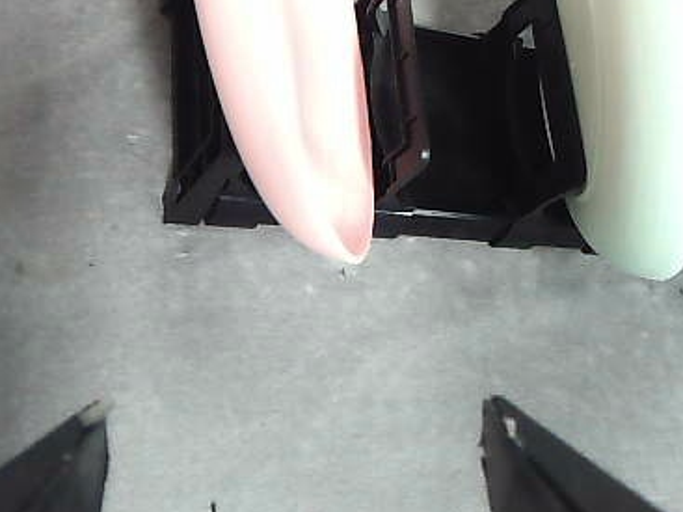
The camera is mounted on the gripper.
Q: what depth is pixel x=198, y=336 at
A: 35.9 centimetres.
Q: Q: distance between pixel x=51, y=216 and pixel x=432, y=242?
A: 18.5 centimetres.
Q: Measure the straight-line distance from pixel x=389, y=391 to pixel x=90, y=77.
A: 19.7 centimetres.
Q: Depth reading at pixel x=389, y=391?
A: 39.1 centimetres.
